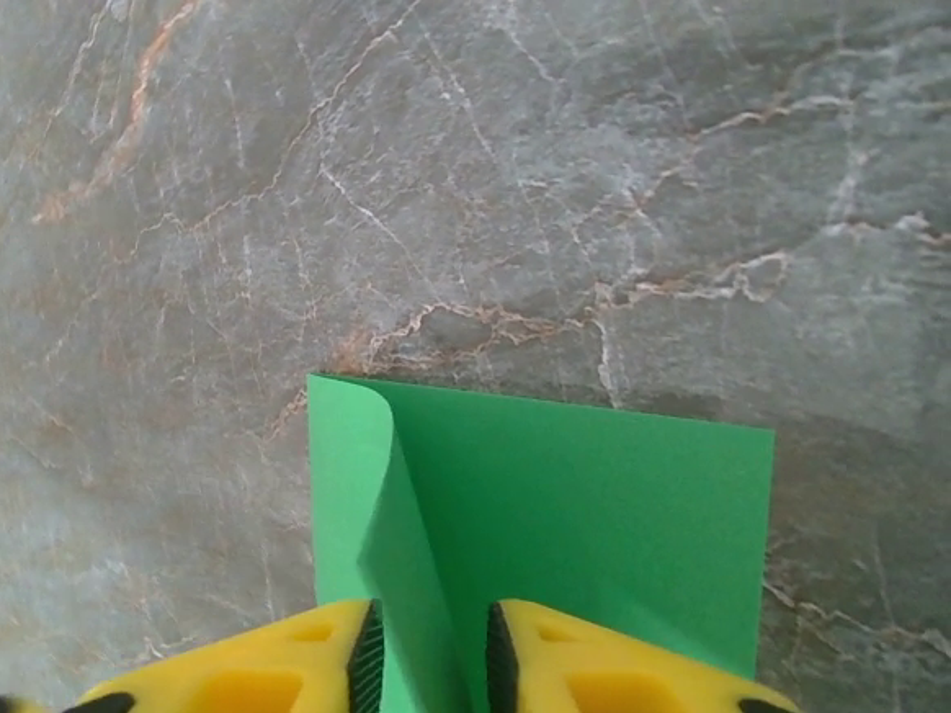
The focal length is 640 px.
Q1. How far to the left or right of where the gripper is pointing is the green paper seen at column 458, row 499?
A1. Right by 0.4 cm.

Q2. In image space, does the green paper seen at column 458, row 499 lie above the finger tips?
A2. Yes.

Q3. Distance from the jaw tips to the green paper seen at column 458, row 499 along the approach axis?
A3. ~2.9 cm.

